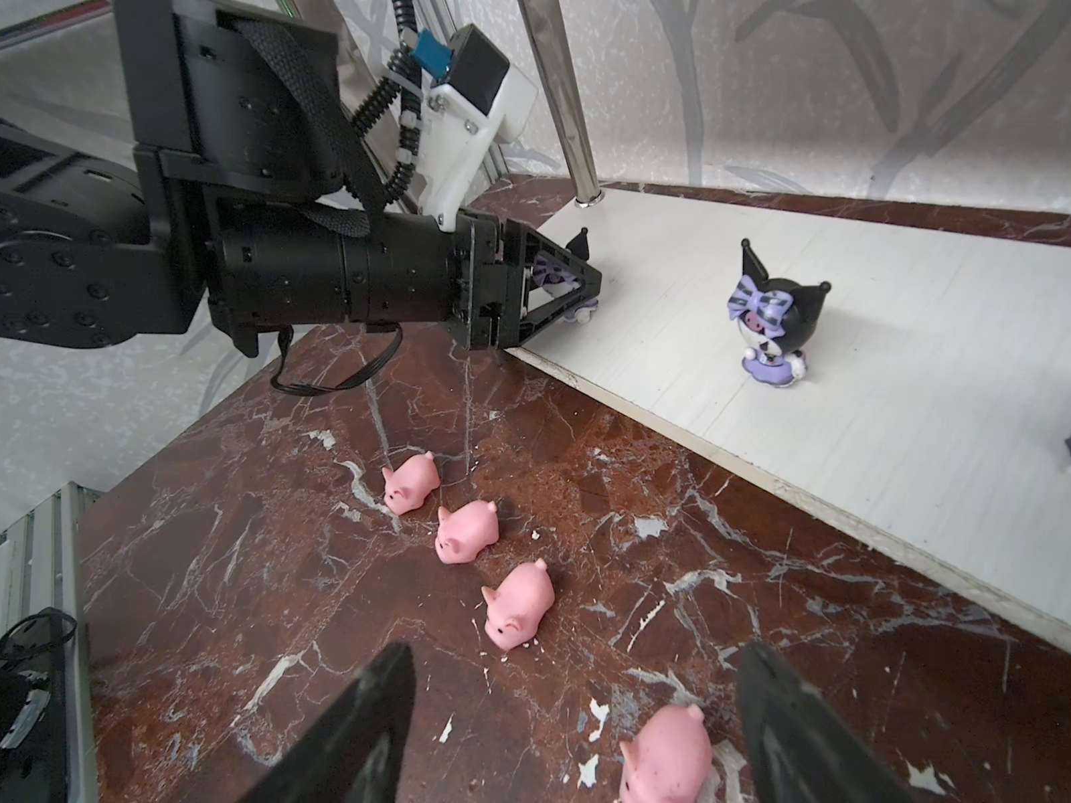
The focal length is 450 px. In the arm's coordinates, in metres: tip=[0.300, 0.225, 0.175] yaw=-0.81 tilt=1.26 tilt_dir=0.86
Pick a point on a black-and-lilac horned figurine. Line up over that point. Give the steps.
Black-and-lilac horned figurine: at (776, 308)
Where the gripper would land: (666, 773)
Offset right in the picture ≈ 0.087 m
Offset up in the picture ≈ 0.139 m
Picture right, in the arm's axes = (cos(yaw), sin(yaw)) = (cos(-0.81), sin(-0.81)) = (0.689, -0.724)
Picture up, in the arm's axes = (-sin(yaw), cos(yaw)) = (0.724, 0.689)
Move = offset right × picture right + offset up × picture up = 0.087 × (0.689, -0.724) + 0.139 × (0.724, 0.689) = (0.161, 0.033) m
Goal = tip + move = (0.300, 0.225) + (0.161, 0.033) = (0.461, 0.258) m
Length of the move = √(0.161² + 0.033²) = 0.164 m
Lined up before moving (within 0.02 m)? 0.164 ≥ 0.02, so no
